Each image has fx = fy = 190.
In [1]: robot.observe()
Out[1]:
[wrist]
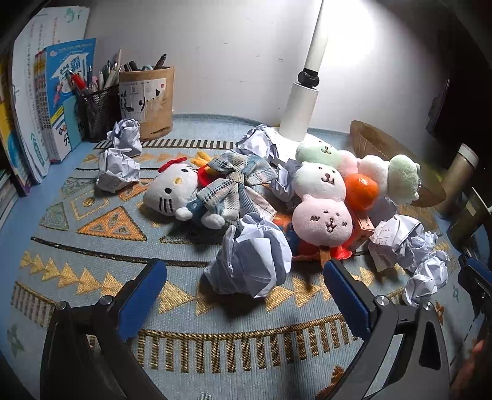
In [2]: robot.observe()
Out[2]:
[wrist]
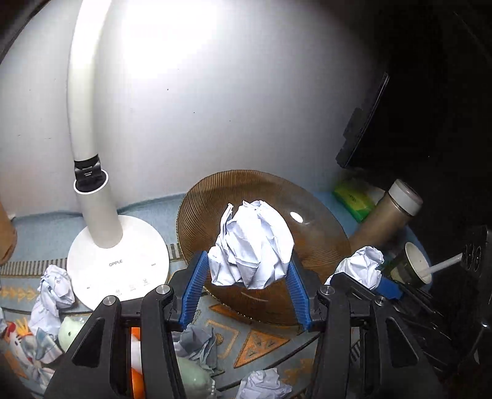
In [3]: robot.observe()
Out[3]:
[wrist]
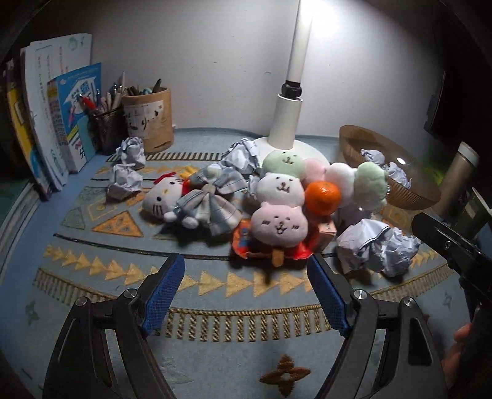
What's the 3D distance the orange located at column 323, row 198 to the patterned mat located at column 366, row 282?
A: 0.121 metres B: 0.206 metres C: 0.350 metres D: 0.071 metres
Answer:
A: 0.121 metres
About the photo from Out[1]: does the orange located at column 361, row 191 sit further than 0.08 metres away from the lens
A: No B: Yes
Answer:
B: Yes
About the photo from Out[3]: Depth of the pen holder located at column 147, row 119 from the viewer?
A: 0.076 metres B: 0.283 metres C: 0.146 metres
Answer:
B: 0.283 metres
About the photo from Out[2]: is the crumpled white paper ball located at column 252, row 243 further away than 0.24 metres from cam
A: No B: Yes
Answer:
A: No
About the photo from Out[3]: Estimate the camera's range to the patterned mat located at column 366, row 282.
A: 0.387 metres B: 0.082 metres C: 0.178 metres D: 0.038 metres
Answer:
C: 0.178 metres
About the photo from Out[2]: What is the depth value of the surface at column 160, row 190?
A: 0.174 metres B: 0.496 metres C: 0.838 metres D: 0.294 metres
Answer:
D: 0.294 metres
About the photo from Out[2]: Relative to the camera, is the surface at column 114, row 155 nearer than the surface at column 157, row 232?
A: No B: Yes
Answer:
B: Yes
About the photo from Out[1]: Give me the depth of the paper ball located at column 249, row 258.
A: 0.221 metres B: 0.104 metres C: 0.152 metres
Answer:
B: 0.104 metres
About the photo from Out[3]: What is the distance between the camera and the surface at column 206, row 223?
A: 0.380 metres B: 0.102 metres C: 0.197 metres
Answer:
C: 0.197 metres
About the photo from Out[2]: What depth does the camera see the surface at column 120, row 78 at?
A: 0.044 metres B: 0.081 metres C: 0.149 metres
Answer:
C: 0.149 metres
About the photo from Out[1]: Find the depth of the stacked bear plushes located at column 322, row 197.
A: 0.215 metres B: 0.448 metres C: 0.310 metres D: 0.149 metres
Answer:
D: 0.149 metres
